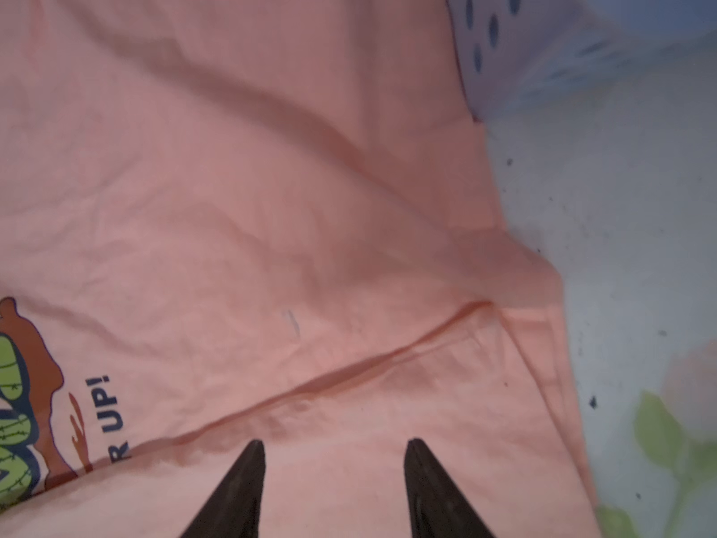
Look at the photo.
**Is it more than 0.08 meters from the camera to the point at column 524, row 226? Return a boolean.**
true

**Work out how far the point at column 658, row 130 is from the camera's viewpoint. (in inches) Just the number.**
5.5

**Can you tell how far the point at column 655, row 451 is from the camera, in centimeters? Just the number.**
15.3

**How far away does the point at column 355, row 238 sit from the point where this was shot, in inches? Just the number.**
5.7

